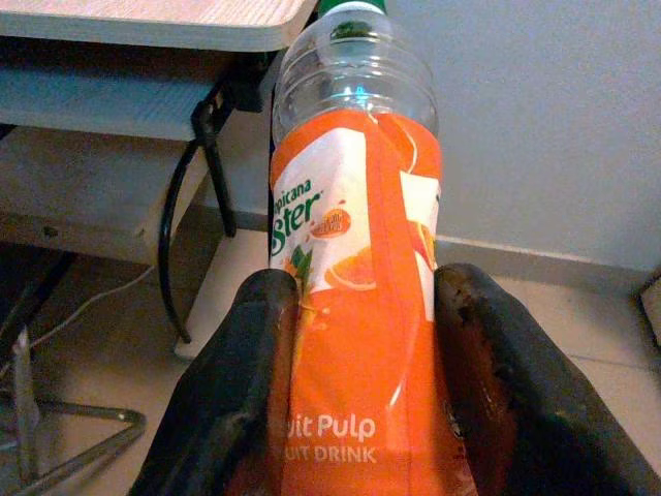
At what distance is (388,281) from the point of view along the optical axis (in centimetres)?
8.7

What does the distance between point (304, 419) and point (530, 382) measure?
39 mm

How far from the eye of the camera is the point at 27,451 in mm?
559

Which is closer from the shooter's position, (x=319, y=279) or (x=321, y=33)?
(x=319, y=279)

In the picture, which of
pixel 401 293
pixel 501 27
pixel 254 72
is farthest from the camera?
pixel 501 27

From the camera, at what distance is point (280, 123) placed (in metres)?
0.14

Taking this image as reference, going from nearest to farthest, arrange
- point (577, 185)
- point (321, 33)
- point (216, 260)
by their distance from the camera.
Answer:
1. point (321, 33)
2. point (577, 185)
3. point (216, 260)

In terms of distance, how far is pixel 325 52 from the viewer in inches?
5.26

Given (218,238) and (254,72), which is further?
(218,238)

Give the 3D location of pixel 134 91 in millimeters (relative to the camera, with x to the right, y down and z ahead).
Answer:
(-127, -99, 269)

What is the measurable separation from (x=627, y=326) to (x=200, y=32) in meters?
1.01

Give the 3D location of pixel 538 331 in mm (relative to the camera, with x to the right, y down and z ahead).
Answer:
(35, 14, 70)

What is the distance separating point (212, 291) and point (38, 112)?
2.134ft

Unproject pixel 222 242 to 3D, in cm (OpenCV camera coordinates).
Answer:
(-24.9, -0.5, 96.2)

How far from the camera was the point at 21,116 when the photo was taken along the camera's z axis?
268 mm

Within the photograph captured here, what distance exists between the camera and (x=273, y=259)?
114mm

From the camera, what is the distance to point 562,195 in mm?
768

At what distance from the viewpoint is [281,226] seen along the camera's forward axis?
11.4cm

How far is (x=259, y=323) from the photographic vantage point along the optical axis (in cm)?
7.6

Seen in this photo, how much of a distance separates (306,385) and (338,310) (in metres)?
0.02

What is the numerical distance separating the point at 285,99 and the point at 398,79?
0.04m

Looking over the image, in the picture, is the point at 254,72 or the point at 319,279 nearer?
the point at 319,279
